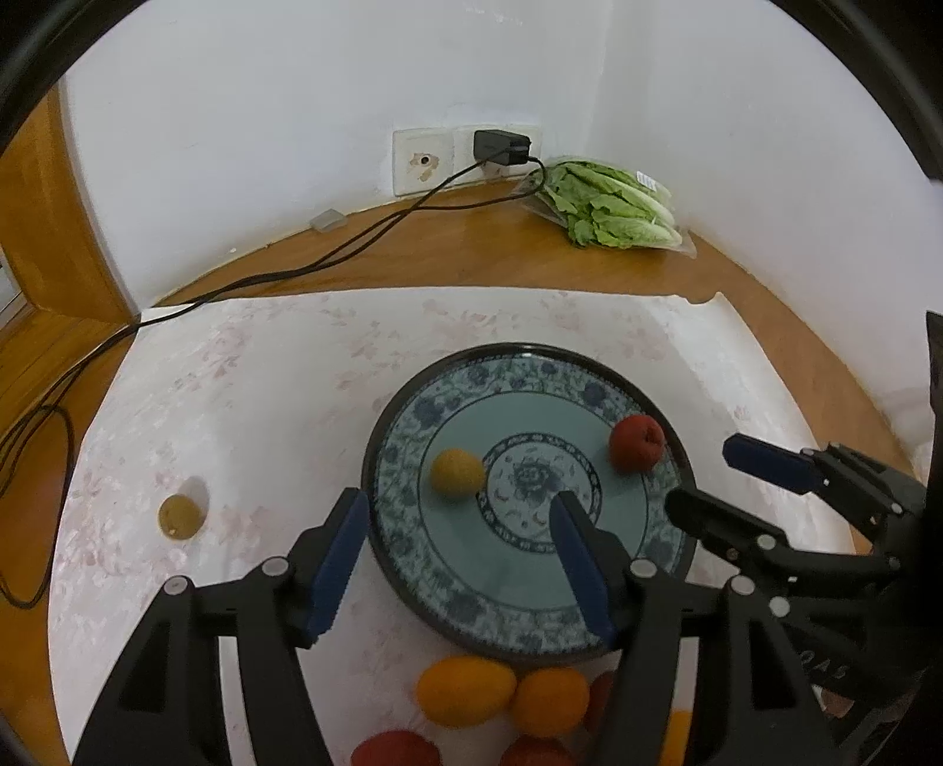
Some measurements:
With y growing downward, would a filter keeping objects whose y is smaller than the y of the yellow-green fruit at (457, 474) keep the charger at (502, 147)?
Yes
A caption banner slides in from one edge of the photo. From which edge, bottom or top, must it come to cover the charger at (502, 147) before the yellow-green fruit at (457, 474)?
Top
Is `depth(the yellow-green fruit at (457, 474)) - depth(the charger at (502, 147))` positive or negative?
Negative
